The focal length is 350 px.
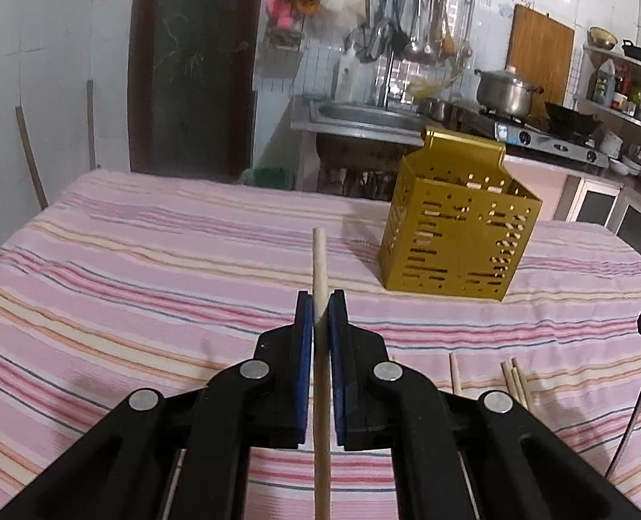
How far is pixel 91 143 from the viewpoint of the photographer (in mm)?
1498

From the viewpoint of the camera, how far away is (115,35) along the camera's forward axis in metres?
1.241

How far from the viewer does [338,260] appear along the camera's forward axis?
1.350 ft

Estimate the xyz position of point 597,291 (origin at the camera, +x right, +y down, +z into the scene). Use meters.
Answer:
(0.408, 0.061, 0.409)

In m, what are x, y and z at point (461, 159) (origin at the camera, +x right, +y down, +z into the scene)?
(0.164, -0.113, 0.376)

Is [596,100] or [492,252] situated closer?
[492,252]

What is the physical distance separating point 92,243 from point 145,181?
18.4 centimetres

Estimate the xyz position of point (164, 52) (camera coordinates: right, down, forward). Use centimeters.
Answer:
(-73.6, -94.6, 133.5)

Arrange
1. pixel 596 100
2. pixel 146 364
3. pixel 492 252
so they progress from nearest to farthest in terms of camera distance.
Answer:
pixel 146 364 < pixel 492 252 < pixel 596 100

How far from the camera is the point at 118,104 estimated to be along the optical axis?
4.728 ft

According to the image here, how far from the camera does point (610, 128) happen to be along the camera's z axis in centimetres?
151.6

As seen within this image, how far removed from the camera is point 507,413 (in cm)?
6.6

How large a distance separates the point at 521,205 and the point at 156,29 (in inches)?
66.37

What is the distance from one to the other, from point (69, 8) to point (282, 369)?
179.0 cm

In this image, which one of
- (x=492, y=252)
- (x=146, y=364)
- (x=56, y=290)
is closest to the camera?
(x=146, y=364)

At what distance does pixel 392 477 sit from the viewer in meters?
0.205

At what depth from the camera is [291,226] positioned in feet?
1.510

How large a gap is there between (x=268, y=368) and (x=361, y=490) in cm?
17.2

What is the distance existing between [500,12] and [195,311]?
6.062 ft

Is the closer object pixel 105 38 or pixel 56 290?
pixel 56 290

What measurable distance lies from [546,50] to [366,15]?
1009 mm

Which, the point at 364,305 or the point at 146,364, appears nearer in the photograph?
the point at 146,364

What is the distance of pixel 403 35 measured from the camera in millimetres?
1223
